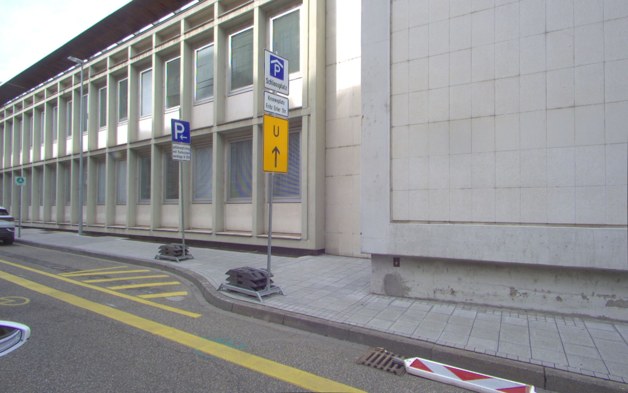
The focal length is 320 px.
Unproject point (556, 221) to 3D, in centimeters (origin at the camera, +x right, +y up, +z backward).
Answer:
(323, -25, -428)

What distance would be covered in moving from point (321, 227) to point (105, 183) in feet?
43.7

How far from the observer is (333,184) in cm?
943

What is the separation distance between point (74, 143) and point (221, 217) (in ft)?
40.3

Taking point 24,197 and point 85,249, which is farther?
point 24,197

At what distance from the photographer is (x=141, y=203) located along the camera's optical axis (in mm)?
14647

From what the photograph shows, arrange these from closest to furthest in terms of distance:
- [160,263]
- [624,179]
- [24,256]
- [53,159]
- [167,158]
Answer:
[624,179]
[160,263]
[24,256]
[167,158]
[53,159]

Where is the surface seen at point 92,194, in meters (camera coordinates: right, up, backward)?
(-11.61, 0.43, -16.76)

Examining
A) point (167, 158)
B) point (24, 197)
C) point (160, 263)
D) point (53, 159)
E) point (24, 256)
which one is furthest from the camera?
point (24, 197)

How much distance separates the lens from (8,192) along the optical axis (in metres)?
24.2

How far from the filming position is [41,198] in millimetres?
21142

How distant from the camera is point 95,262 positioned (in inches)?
364

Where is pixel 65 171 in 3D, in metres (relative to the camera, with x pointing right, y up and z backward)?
(-14.73, 1.77, -19.04)

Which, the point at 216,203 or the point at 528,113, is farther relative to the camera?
the point at 216,203

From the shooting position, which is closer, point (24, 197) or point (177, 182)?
point (177, 182)

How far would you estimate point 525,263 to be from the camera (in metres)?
4.39

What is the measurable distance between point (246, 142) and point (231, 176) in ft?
4.28

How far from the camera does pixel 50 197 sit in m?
20.0

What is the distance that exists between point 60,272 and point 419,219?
26.9 feet

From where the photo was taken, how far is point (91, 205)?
1675 centimetres

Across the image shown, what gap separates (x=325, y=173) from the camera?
950 cm

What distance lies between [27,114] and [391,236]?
2772cm

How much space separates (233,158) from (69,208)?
13509 mm
